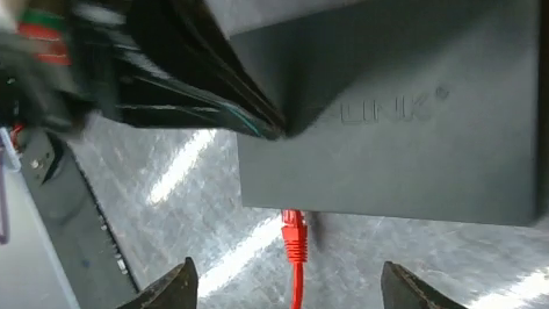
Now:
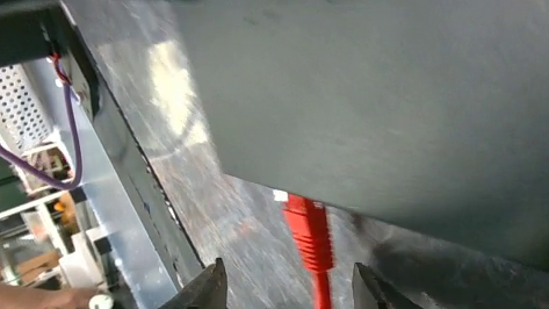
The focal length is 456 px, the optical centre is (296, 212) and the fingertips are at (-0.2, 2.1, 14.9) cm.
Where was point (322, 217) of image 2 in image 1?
[304, 230]
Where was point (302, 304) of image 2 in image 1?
out of view
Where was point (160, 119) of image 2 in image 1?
[145, 183]
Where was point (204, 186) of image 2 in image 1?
[180, 233]
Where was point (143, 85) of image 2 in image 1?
[133, 157]
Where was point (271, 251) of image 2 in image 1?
[239, 274]
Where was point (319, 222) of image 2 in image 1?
[303, 233]
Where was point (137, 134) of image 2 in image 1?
[102, 198]
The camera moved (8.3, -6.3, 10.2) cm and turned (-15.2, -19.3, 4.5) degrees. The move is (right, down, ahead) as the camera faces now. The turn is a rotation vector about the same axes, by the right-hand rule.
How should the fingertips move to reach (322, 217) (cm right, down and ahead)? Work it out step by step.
In image 1: (304, 230)
Lens distortion: small
Without the rotation = (304, 230) rotated by (15.2, 19.3, -4.5) degrees = (464, 96)
Parallax in x = 464 − 322 = 142 px
Pixels from centre = 464 − 296 = 168 px
Depth = (focal length × move right − pixels from centre × move ahead) / parallax = (456 × 8.3 − 168 × 10.2) / 142 = (3784.8 − 1713.6) / 142 = 2071.2 / 142 = 14.6 cm
Right of the camera = (x − centre x) × depth / focal length = (322 − 296) × 14.6 / 456 = 0.8 cm
Down from the camera = (y − centre y) × depth / focal length = (217 − 212) × 14.6 / 456 = 0.2 cm
From the fingertips = (right, down, depth) − fingertips = (0.8, 0.2, 14.6) − (-0.2, 2.1, 14.9) = (1.0, -1.9, -0.3) cm
Would closing now pinch that exact spot? maybe
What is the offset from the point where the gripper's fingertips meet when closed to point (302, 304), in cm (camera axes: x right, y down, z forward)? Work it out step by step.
In image 1: out of view, so can't triangulate
Estimated depth ≈ 21.4 cm
Right of the camera = (x − centre x) × depth / focal length = (302 − 296) × 21.4 / 456 = 0.3 cm
Down from the camera = (y − centre y) × depth / focal length = (304 − 212) × 21.4 / 456 = 4.3 cm
From the fingertips = (right, down, depth) − fingertips = (0.3, 4.3, 21.4) − (-0.2, 2.1, 14.9) = (0.5, 2.2, 6.5) cm
Would closing now pinch that exact spot? no
